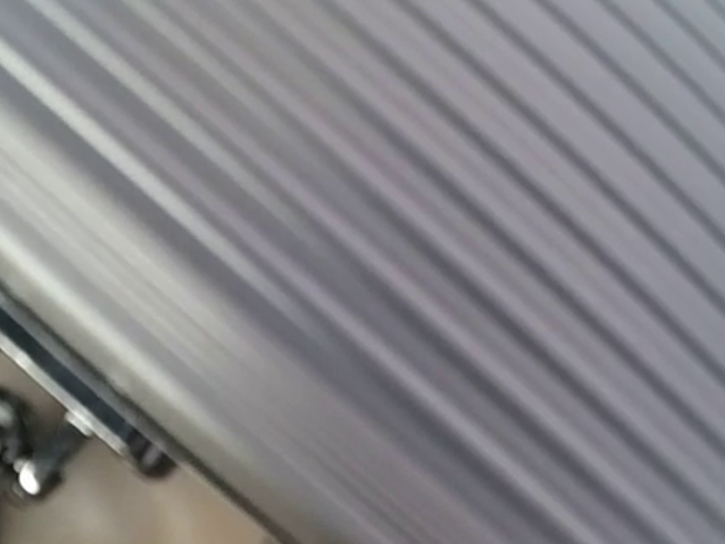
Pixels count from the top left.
**Question:** I'm wondering how far the spot at pixel (x=679, y=271) is from the spot at pixel (x=533, y=284). I need it in cm. Return JSON.
**Answer:** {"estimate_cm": 1.3}

**Question:** Depth to the spot at pixel (x=201, y=510), please. I need it in cm. Return JSON.
**Answer:** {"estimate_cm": 10.8}

**Question:** How far away does the spot at pixel (x=363, y=315) sit from the point where this was shot (cm)? Return JSON.
**Answer:** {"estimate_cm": 5.7}

**Question:** From this vantage point, how far off is the spot at pixel (x=401, y=126) (cm)? Return JSON.
**Answer:** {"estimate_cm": 6.0}

**Question:** How far does the spot at pixel (x=643, y=192) lie from the point of view of this shot (cm)? Return JSON.
**Answer:** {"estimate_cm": 6.4}

**Question:** Please report the distance between the lens and the spot at pixel (x=533, y=284). I need it in cm. Return JSON.
**Answer:** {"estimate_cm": 6.0}

**Question:** Does the spot at pixel (x=674, y=477) lie beyond 12 centimetres of the camera? Return JSON.
**Answer:** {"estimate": false}

**Question:** What distance is the spot at pixel (x=679, y=271) from the camera at (cm)? Return JSON.
**Answer:** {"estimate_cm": 6.3}

